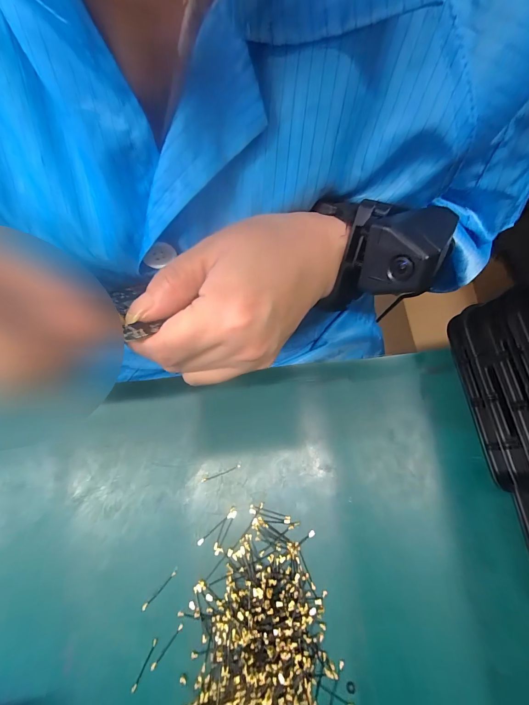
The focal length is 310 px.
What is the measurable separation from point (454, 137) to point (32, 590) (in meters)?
0.345

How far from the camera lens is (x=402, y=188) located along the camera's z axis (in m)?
0.173

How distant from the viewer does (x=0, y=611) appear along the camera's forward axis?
0.189 meters

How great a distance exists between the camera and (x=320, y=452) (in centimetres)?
21.1

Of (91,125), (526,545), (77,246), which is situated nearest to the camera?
(91,125)

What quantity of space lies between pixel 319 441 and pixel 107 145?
20.3 cm

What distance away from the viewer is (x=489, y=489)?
20.8 centimetres

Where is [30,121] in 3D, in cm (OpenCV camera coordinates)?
(-10.6, -10.5, 13.9)

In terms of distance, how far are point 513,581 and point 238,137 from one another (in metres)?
0.298

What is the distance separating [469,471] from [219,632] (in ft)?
0.621

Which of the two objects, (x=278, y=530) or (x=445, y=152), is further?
(x=278, y=530)

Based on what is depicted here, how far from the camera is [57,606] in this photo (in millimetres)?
190

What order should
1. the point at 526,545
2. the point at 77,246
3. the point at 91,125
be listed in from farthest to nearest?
the point at 526,545, the point at 77,246, the point at 91,125

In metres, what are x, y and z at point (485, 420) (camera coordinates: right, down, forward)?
(0.152, 0.047, 0.212)

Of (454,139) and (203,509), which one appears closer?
(454,139)

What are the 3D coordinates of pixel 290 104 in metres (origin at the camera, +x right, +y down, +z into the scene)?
(0.012, -0.110, 0.136)

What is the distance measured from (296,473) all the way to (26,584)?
0.185 metres

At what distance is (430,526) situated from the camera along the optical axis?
0.654ft

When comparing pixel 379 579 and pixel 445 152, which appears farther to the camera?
pixel 379 579

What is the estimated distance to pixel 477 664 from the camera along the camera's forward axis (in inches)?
7.03

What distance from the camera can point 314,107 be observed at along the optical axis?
13.5 centimetres

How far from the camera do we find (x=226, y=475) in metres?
0.209

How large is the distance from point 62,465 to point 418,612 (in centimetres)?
24.5
